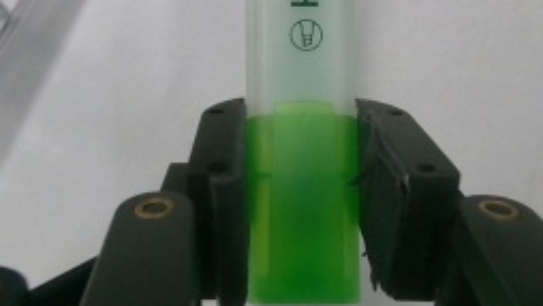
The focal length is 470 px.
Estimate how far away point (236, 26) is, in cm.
17.2
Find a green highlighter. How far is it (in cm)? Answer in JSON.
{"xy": [302, 125], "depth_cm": 9.1}
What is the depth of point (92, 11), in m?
0.175
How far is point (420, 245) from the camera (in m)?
0.082
